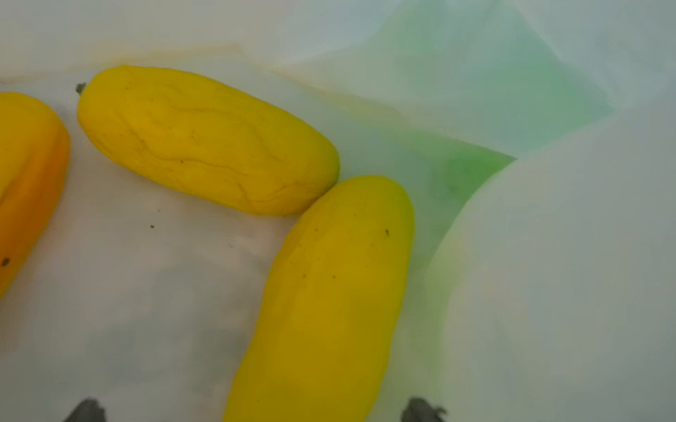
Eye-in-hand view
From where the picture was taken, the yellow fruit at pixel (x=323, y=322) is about 7.2 inches away.
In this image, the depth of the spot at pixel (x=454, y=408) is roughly 8.8 inches.
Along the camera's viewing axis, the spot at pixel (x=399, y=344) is 9.2 inches out.
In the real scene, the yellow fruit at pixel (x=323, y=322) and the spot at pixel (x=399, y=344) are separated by 2.5 inches, point to point.
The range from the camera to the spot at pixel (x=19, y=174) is 6.3 inches.
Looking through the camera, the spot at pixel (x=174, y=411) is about 7.3 inches away.
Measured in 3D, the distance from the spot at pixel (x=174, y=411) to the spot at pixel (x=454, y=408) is 4.6 inches.
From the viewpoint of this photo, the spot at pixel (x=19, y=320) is 6.9 inches away.
